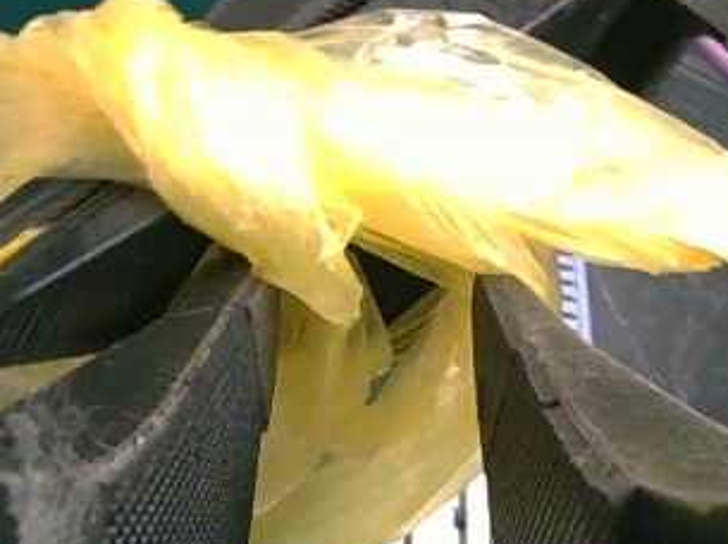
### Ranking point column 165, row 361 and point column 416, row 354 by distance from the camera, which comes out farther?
point column 416, row 354

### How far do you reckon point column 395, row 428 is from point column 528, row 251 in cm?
3.7

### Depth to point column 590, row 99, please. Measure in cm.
15.0

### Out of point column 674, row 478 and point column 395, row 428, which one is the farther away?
point column 395, row 428

